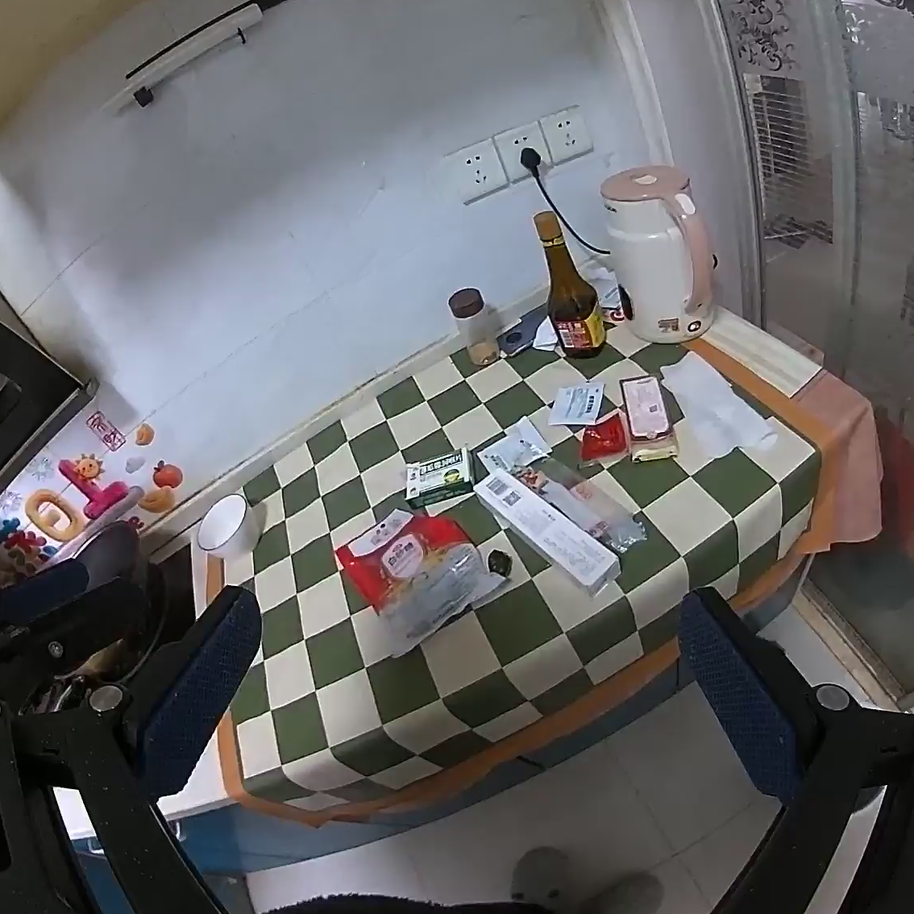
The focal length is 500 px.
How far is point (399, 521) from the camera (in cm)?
67.1
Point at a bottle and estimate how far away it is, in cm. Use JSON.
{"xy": [574, 301], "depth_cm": 72.2}
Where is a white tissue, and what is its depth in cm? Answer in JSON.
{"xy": [721, 421], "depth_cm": 59.9}
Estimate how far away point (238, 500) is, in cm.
80.7
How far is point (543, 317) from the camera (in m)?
0.883
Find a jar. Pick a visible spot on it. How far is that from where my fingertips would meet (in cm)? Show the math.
Where the fingertips would meet: at (471, 584), depth ≈ 12.9 cm
Jar: at (471, 313), depth ≈ 81.3 cm
Forward = object depth - fingertip depth = 81.3 - 12.9 = 68.4 cm
Right of the fingertips ≈ 0.5 cm
Down from the fingertips ≈ -26.3 cm
Distance = √(forward² + right² + down²) = √(68.4² + 0.5² + (-26.3)²) = 73.3 cm
